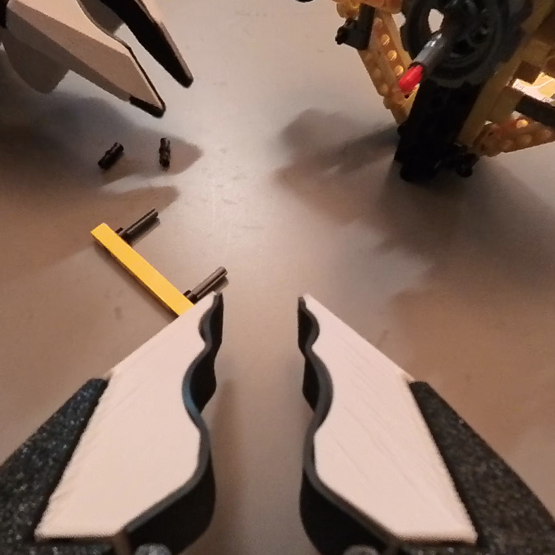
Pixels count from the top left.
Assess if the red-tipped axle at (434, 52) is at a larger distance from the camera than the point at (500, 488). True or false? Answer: True
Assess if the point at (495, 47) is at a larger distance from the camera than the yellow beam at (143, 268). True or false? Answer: False
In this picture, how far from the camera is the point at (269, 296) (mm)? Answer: 186 millimetres
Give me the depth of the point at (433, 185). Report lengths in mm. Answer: 224 millimetres
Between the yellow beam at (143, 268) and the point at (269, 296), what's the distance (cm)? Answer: 5.8 centimetres
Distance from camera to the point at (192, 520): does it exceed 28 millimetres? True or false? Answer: True
